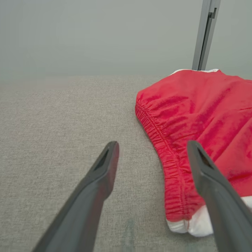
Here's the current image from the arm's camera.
lens-to-garment near (235, 139) distance:
17.3 cm
the point at (42, 23) depth value:
62.8 cm
far object the point at (97, 83) vs the point at (221, 153):
the point at (97, 83)
Distance (the garment near (235, 139), the point at (97, 83)):
30.7 cm
larger camera distance the point at (116, 152) or the point at (147, 16):
the point at (147, 16)
the point at (6, 56) depth:
69.3 cm
